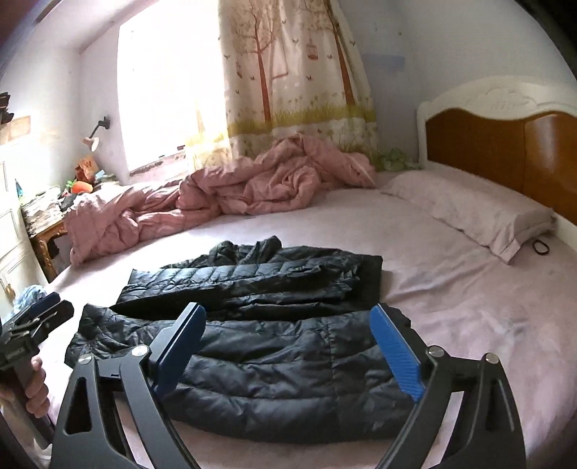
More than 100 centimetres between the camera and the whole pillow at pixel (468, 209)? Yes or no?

no

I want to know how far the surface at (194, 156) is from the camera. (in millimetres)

1231 millimetres

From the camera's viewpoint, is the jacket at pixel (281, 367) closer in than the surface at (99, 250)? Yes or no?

yes

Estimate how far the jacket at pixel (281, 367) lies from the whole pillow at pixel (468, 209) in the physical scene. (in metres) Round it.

0.59 metres

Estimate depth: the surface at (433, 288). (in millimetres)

322 millimetres

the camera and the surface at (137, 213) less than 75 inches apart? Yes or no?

yes

